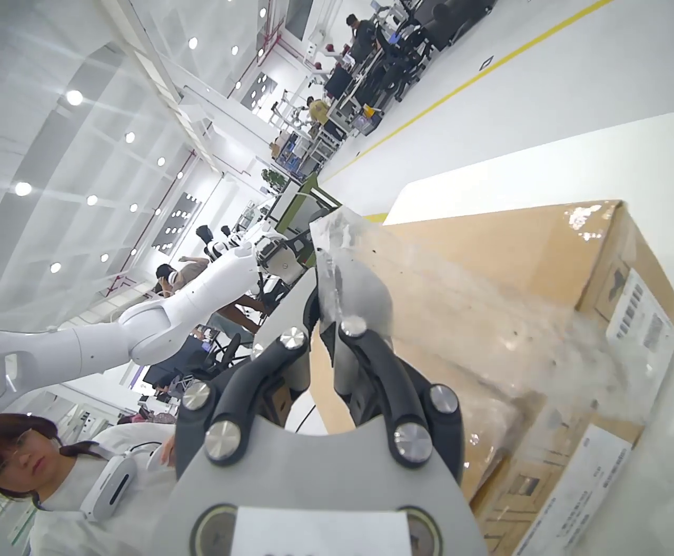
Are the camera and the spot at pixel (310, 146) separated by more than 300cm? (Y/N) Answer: Y.
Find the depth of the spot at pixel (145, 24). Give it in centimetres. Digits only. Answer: 313.5
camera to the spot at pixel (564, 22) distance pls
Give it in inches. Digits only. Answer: 53.1
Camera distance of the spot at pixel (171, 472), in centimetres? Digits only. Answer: 68.8
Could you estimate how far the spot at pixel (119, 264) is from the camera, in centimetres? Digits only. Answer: 580.8
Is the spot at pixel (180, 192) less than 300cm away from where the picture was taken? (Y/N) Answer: N.
